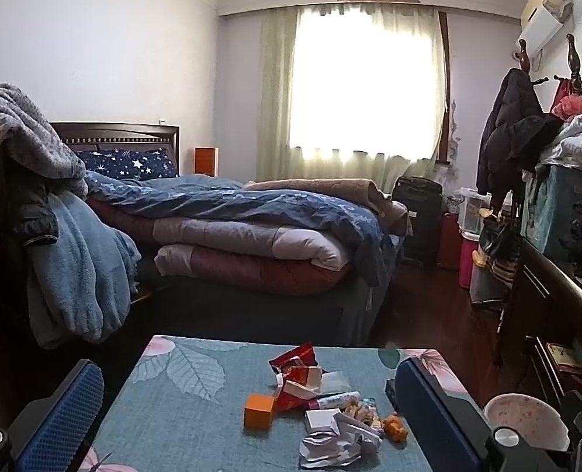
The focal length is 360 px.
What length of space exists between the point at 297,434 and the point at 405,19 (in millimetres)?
3613

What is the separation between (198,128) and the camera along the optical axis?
11.522ft

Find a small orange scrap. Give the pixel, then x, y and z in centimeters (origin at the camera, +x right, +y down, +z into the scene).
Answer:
[396,427], at (15.1, 25.6, 42.3)

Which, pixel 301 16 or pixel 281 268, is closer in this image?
pixel 281 268

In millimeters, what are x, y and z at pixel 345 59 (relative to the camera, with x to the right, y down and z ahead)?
(567, -1723, 3184)

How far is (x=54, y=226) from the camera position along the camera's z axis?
65.2 cm

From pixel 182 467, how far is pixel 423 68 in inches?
137.71

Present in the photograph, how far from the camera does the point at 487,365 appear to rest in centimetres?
152.1

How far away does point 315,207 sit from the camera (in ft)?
2.973

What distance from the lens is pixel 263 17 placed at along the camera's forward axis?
132.34 inches

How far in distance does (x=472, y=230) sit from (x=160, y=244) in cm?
228.4

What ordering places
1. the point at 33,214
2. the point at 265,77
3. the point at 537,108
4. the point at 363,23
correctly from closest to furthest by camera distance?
the point at 33,214 → the point at 537,108 → the point at 363,23 → the point at 265,77

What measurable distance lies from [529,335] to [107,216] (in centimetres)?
162.9

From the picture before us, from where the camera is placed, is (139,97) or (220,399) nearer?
(220,399)

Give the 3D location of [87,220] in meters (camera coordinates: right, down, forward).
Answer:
(-0.517, -0.045, 0.810)

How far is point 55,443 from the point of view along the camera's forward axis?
2.65 inches

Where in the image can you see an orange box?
(259,411)

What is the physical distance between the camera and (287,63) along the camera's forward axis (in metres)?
3.370

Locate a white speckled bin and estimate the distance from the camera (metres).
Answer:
(525, 422), 0.615 metres

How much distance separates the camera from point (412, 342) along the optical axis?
1.737m

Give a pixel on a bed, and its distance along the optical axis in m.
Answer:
(253, 232), 0.923 m
